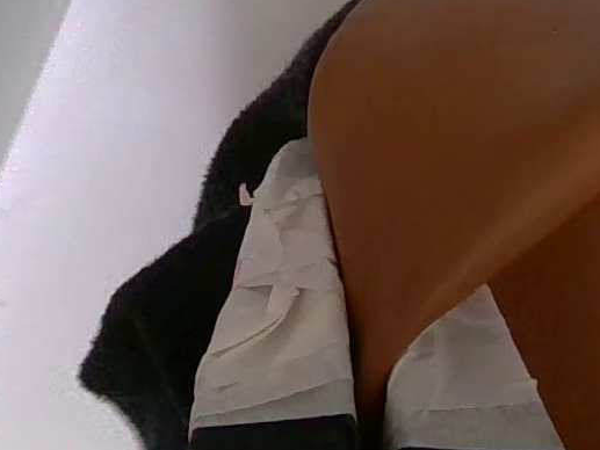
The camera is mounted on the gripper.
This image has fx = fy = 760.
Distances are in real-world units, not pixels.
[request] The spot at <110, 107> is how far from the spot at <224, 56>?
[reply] 62 millimetres
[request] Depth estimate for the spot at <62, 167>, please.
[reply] 336 millimetres
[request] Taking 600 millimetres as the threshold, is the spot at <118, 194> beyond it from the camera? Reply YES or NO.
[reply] NO
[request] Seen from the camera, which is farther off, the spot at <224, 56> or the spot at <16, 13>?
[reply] The spot at <224, 56>
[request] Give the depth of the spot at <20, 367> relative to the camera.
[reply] 304 millimetres
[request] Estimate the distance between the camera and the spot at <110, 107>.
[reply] 350 millimetres
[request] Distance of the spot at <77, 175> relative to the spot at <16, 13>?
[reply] 76 millimetres
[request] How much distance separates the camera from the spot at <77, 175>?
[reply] 337 millimetres
